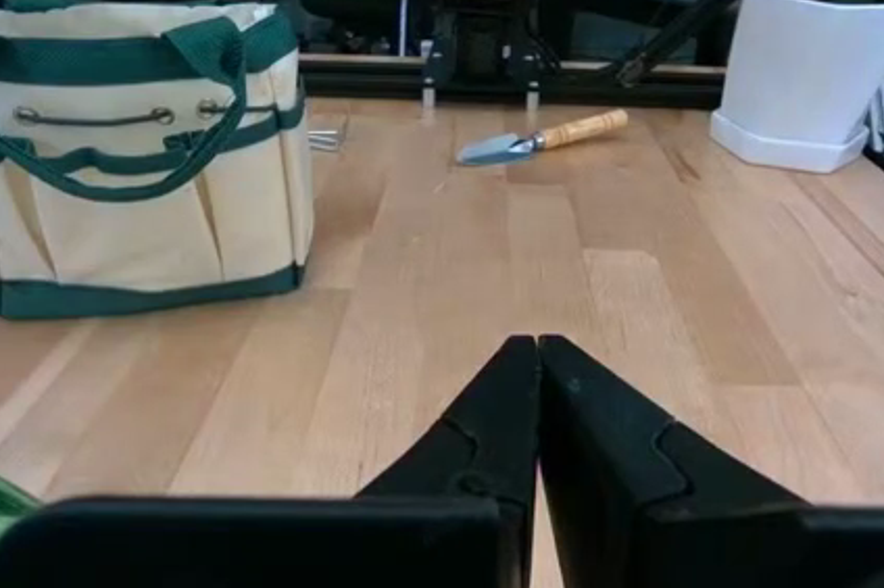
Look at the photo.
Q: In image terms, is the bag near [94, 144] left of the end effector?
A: yep
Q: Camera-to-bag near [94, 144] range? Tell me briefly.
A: Roughly 30.9 cm.
